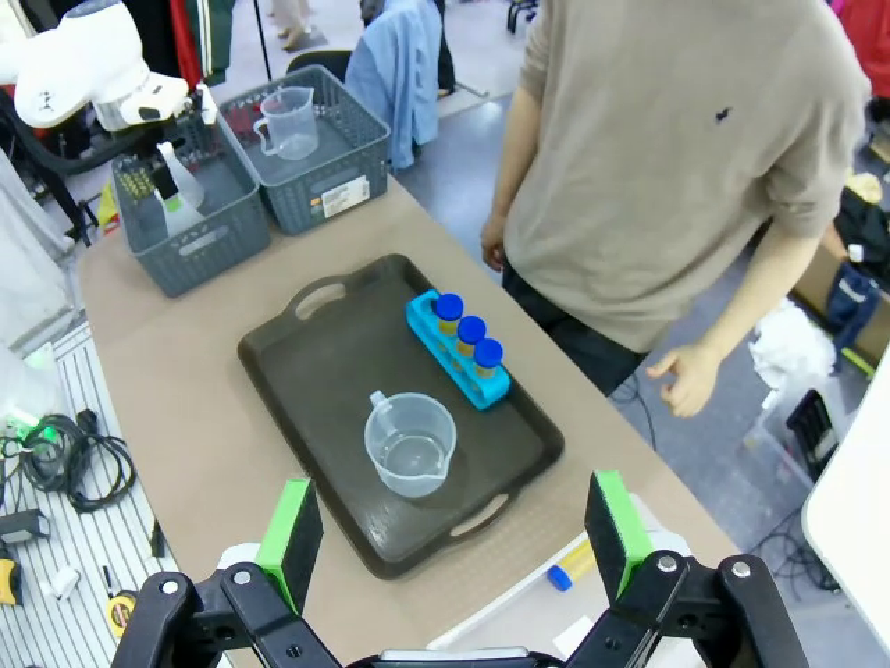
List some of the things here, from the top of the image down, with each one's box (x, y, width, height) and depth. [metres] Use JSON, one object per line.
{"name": "light blue jacket", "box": [345, 0, 97, 170], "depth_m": 1.668}
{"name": "gray plastic basket", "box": [220, 65, 169, 169], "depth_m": 0.752}
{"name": "clear plastic beaker", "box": [253, 86, 65, 74], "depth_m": 0.822}
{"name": "gray plastic basket", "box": [113, 116, 158, 182], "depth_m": 0.712}
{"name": "white spray bottle", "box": [156, 142, 50, 67], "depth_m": 0.787}
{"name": "dark brown tray", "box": [238, 255, 325, 324], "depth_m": 0.683}
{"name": "blue tube rack", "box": [406, 289, 104, 122], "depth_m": 0.616}
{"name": "white plastic bag", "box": [748, 299, 88, 91], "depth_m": 1.665}
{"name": "white plastic bag", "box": [0, 344, 60, 86], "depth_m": 0.711}
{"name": "clear measuring jug", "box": [364, 391, 92, 107], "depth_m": 0.597}
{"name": "black cable coil", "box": [0, 409, 136, 105], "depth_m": 0.720}
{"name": "yellow tape measure", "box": [106, 591, 30, 48], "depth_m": 0.580}

